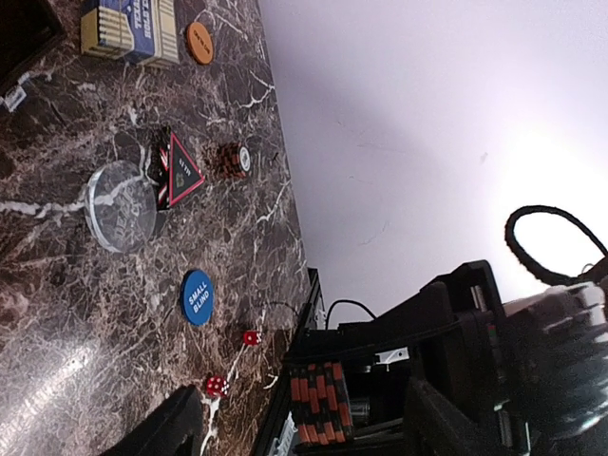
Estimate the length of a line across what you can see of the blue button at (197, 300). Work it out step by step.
Actual size: about 4.8 cm
Edges: (197, 270), (197, 325)
Apparent size = 325 - 270 = 55 px
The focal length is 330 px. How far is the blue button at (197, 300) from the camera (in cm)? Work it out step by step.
Depth = focal length * actual size / apparent size = 330 * 4.8 / 55 = 28.8 cm
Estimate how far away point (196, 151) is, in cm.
29.4
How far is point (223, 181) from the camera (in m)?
0.34
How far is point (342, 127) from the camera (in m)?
0.63
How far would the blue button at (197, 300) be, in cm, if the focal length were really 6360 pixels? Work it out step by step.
Depth = focal length * actual size / apparent size = 6360 * 4.8 / 55 = 555.1 cm
